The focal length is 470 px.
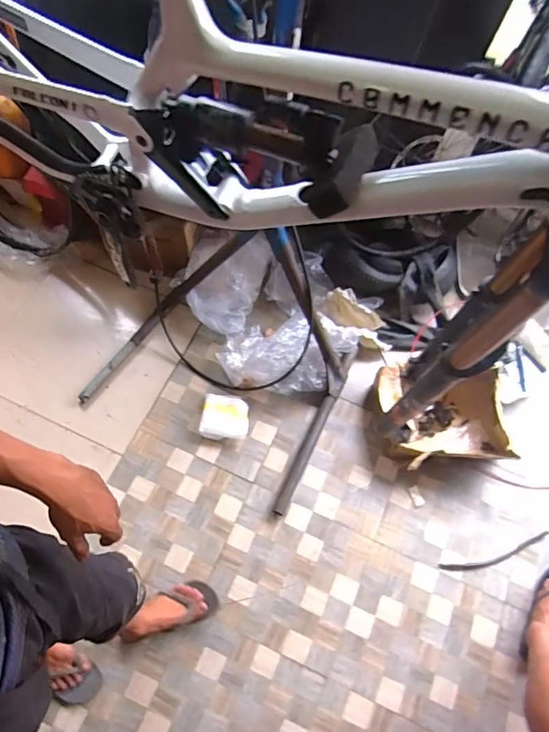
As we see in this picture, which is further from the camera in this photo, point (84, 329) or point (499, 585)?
point (84, 329)

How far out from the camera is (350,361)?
5.532 feet

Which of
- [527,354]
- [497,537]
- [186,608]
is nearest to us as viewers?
[186,608]

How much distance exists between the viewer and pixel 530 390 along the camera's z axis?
1.759m

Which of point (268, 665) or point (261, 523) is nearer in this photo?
point (268, 665)

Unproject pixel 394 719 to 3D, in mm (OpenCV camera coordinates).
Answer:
(317, 941, 1190)

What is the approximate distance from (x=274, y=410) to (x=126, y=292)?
0.728 metres

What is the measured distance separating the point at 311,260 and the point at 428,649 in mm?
1243

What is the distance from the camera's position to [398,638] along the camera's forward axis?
4.235 feet

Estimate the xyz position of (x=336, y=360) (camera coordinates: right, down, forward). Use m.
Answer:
(0.196, -0.007, 1.603)

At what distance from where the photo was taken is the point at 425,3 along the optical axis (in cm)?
138.8

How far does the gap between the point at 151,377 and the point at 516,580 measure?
1285 mm

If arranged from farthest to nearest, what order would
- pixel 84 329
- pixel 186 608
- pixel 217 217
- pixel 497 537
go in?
pixel 84 329, pixel 497 537, pixel 186 608, pixel 217 217

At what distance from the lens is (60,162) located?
821 mm

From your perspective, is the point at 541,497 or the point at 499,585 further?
the point at 541,497

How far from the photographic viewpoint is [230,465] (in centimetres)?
146.3

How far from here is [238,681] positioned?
3.809ft

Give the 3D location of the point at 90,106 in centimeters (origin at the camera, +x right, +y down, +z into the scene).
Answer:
(-26.2, -35.9, 68.2)

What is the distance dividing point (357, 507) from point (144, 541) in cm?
65.3

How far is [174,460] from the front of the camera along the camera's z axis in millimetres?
1439

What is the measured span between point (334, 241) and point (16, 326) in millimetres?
1161

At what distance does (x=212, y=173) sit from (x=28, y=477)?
58.3cm

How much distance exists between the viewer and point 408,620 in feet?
4.319
